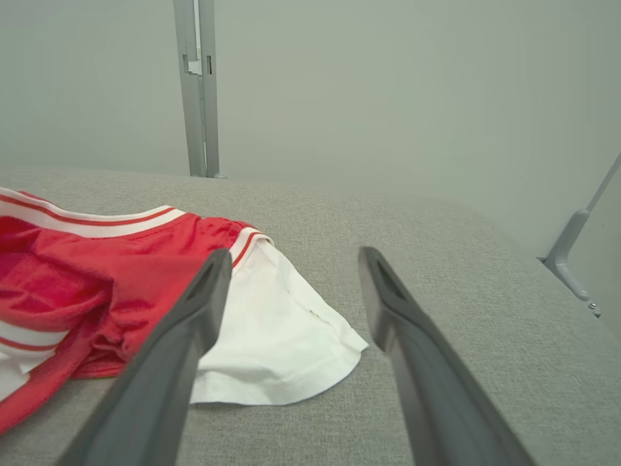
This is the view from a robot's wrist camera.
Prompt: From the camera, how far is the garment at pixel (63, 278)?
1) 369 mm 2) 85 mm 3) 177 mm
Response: 3

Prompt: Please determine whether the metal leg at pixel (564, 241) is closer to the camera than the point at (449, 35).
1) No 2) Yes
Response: 1

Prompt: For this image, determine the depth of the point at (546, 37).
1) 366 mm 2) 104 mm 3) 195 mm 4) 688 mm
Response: 4

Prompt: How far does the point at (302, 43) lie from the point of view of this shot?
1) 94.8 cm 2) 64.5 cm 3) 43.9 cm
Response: 2

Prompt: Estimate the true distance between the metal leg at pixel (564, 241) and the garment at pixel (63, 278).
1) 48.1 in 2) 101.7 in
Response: 1

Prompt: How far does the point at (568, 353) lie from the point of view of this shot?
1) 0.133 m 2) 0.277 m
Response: 2

